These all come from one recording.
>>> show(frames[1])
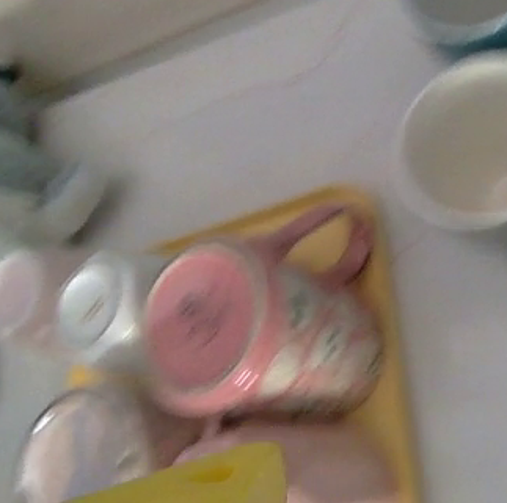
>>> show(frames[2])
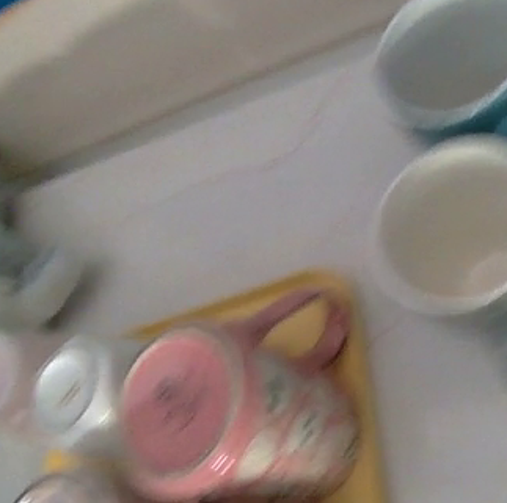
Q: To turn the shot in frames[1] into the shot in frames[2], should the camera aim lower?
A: no
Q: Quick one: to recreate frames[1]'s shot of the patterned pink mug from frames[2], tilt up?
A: no
